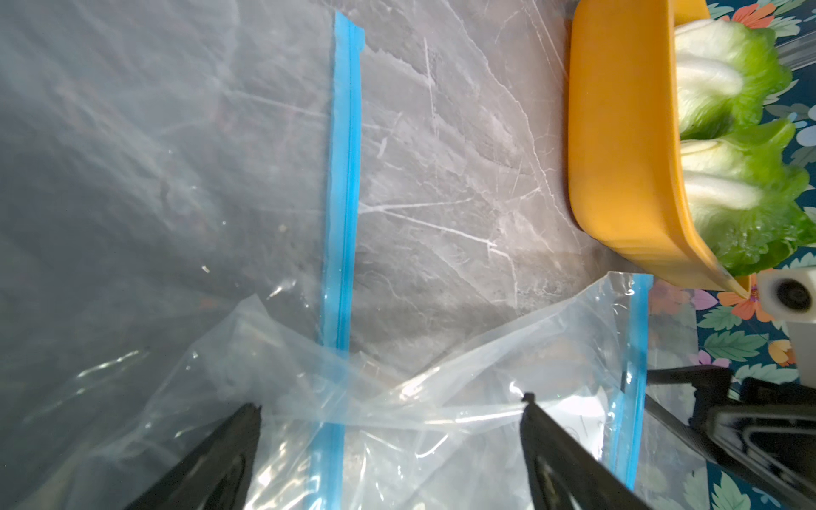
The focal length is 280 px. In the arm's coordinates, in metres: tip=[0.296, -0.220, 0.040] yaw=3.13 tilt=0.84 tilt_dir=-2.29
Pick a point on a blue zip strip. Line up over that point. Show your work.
Blue zip strip: pixel (335, 441)
Going straight down, the gripper lands at: (352, 393)
Gap right in the picture: about -0.007 m
Gap up in the picture: about -0.016 m
Picture right, in the arm's axes = (cos(yaw), sin(yaw)) = (cos(3.13), sin(3.13)) = (-1.000, 0.012)
Picture up, in the arm's axes = (-sin(yaw), cos(yaw)) = (-0.012, -1.000)
Move = gap right * picture right + gap up * picture up = -0.007 * (-1.000, 0.012) + (-0.016) * (-0.012, -1.000) = (0.007, 0.016) m
New position = tip + move = (0.296, -0.220) + (0.007, 0.016) = (0.303, -0.204) m
Distance to move = sqrt(0.007^2 + 0.016^2) = 0.017 m
Lined up already (within 0.02 m)? 0.017 < 0.02, so yes
